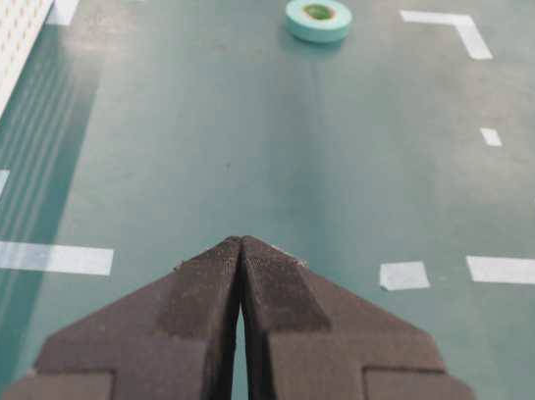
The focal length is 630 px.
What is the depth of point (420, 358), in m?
0.08
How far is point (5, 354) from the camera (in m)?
0.28
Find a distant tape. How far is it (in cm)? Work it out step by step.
Pixel: (335, 25)
Endpoints: (287, 22), (350, 22)
Apparent span = 350 - 287 = 63 px
True span ≈ 5.0 cm
Distance from the camera = focal length * true span / apparent span = 630 * 5.0 / 63 = 50.0 cm
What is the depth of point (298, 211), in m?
0.36
